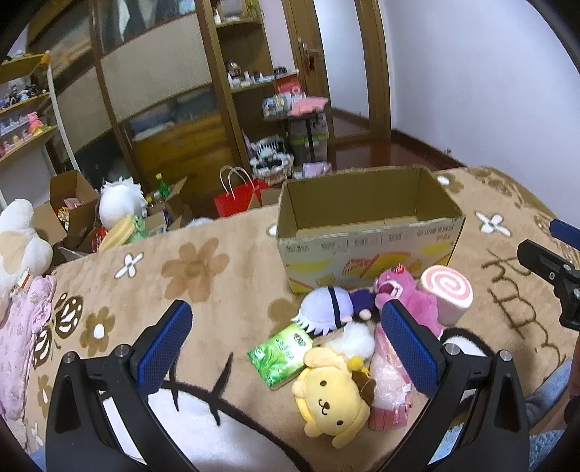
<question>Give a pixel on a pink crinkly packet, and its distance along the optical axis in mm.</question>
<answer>(390, 396), 171 millimeters</answer>
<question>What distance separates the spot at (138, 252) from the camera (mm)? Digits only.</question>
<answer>459</answer>
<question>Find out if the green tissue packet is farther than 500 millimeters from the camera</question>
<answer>No.</answer>
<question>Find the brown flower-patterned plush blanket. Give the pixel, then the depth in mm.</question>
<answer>(196, 261), 413 millimeters</answer>
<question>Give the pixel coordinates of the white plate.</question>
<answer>No white plate visible.</answer>
